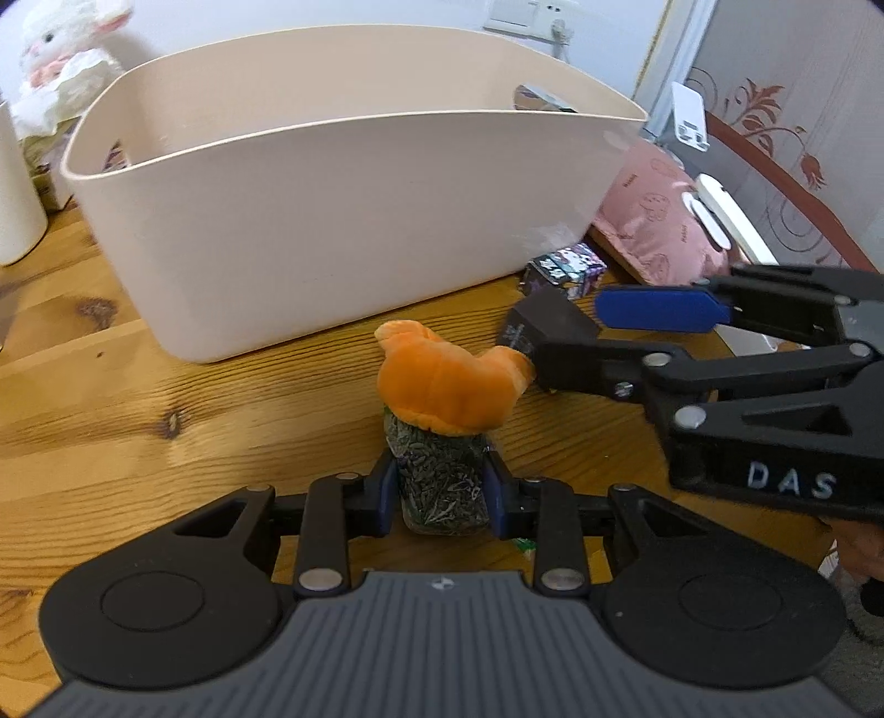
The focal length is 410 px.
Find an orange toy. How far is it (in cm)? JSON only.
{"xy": [443, 390], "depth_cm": 13.2}
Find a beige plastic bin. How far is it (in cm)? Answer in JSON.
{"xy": [308, 180], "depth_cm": 12.1}
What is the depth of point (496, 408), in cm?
13.3
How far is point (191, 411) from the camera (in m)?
0.17
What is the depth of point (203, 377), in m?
0.18
